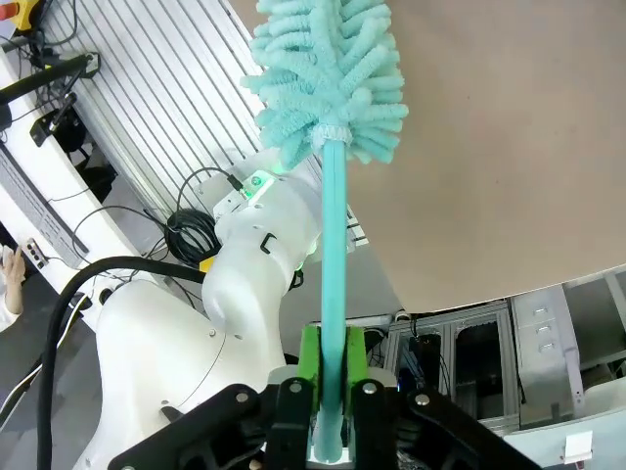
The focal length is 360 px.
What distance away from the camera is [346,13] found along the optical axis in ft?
0.446

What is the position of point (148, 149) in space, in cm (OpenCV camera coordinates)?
(-30.2, -18.4, 63.5)

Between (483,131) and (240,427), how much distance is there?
34.2cm

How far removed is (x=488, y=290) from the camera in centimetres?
43.9

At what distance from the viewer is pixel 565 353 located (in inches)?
32.19

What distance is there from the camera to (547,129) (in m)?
0.288

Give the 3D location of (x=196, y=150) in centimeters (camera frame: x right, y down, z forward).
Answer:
(-19.5, -17.0, 61.5)

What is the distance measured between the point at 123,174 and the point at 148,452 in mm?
704

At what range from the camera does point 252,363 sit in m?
0.363

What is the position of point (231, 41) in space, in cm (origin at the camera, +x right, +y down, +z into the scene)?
(-10.4, -29.1, 45.2)

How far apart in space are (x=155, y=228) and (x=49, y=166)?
0.273 meters

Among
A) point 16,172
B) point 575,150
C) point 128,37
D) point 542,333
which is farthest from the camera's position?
point 542,333

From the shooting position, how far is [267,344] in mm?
382

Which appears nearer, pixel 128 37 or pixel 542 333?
pixel 128 37

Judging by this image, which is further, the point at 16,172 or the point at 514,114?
the point at 16,172

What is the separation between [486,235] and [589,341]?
3.343ft

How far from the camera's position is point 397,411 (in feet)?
0.321

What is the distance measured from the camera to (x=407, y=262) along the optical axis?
1.500 ft

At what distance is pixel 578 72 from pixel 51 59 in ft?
2.764

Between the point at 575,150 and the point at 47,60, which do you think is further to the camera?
the point at 47,60

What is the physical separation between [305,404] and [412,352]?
1.268 meters

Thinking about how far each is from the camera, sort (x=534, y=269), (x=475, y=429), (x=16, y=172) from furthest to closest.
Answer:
(x=16, y=172) → (x=534, y=269) → (x=475, y=429)

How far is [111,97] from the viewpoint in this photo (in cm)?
57.1
